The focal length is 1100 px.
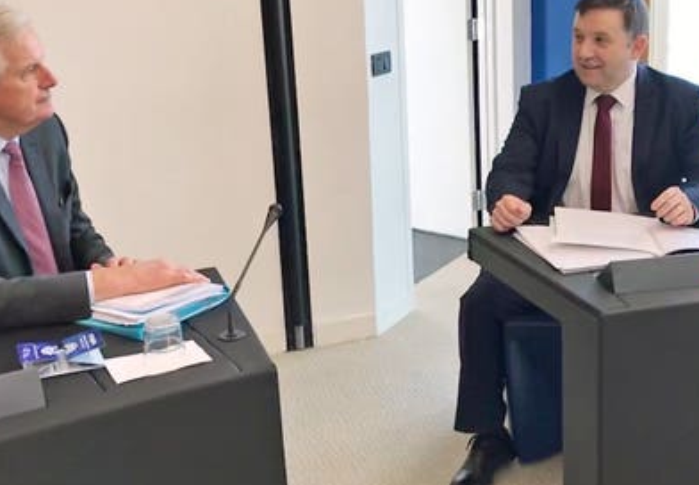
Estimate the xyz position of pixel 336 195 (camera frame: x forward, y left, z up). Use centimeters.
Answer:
(349, 4, 15)

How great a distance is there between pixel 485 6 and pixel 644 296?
2548 mm

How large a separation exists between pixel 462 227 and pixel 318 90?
4.71ft

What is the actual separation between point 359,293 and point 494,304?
1060mm

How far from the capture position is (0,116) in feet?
6.83

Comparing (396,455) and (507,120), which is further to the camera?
(507,120)

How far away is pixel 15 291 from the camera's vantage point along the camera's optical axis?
1.88 meters

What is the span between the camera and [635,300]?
6.06 ft

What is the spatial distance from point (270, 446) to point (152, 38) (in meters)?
1.78

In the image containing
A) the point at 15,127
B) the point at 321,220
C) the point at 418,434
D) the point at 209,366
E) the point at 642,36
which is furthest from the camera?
the point at 321,220

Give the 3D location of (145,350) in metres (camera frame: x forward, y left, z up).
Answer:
(1.75, 0.32, -0.17)

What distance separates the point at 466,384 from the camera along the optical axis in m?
2.66

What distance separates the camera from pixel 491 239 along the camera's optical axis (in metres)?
2.27

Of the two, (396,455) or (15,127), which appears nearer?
(15,127)

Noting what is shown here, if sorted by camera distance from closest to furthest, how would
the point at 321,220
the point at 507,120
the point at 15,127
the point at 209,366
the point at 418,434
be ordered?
the point at 209,366 → the point at 15,127 → the point at 418,434 → the point at 321,220 → the point at 507,120

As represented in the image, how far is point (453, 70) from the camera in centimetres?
434

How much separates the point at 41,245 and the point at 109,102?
3.44ft

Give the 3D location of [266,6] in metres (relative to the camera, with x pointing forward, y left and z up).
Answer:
(3.26, 0.24, 0.70)

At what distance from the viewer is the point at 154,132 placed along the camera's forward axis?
3243 millimetres

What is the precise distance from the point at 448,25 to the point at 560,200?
1881 mm

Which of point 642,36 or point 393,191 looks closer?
point 642,36

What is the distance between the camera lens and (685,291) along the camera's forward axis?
6.15ft

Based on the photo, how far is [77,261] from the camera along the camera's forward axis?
2.37 meters
